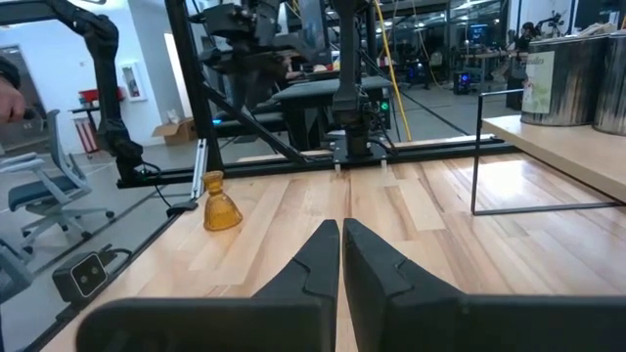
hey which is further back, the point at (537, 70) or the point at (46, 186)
the point at (46, 186)
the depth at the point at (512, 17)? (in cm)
about 442.9 centimetres
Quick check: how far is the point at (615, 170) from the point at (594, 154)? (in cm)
about 4.2 centimetres
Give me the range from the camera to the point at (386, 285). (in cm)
about 6.3 centimetres
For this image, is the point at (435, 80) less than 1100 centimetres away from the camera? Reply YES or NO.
YES
